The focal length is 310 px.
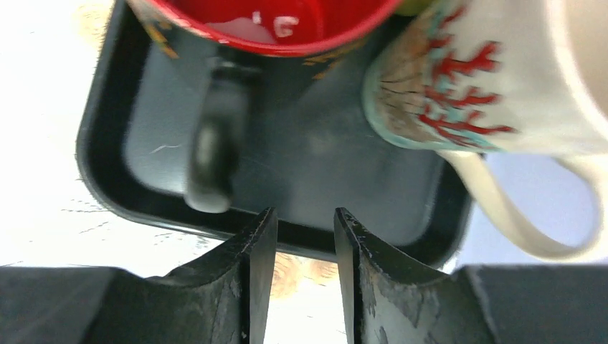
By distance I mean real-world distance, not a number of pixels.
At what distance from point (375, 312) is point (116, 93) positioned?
170 millimetres

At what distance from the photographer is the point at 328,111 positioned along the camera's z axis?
21.0 centimetres

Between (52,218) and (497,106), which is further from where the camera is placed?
(52,218)

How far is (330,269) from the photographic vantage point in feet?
0.71

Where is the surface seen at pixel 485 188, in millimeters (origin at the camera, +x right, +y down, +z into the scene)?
(96, 7, 167)

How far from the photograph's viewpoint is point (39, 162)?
17.0 centimetres

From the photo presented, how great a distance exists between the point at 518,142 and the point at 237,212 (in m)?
0.15

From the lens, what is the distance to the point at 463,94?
12.1 cm

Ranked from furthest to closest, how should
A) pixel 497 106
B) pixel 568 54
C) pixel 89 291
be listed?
pixel 497 106
pixel 568 54
pixel 89 291

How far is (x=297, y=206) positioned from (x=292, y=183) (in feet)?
0.05

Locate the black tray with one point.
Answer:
(100, 143)

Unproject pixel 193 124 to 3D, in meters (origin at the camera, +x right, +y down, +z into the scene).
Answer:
(-0.069, -0.031, 0.188)

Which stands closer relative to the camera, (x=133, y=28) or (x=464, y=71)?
(x=464, y=71)

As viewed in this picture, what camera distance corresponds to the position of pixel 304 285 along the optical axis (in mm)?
212

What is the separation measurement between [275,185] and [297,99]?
5.9 centimetres

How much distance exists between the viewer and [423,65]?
140 millimetres

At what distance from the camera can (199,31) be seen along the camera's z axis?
84mm

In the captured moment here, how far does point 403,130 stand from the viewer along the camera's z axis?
0.594 ft
